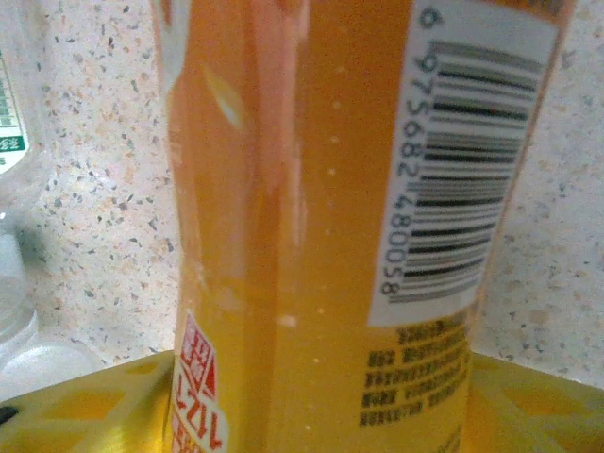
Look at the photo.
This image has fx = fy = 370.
At what distance from the camera does the spot at pixel (313, 239) appear?
Answer: around 1.8 inches
What's the depth to the spot at pixel (249, 310)?
Answer: around 2.0 inches
What's nearer the camera in this picture, the spot at pixel (510, 254) or the spot at pixel (343, 44)?
Answer: the spot at pixel (343, 44)
Depth-wise, the spot at pixel (86, 229) or the spot at pixel (545, 404): which comes first?
Answer: the spot at pixel (545, 404)
What's the camera depth reading for the spot at pixel (89, 177)?
Answer: around 4.9 inches
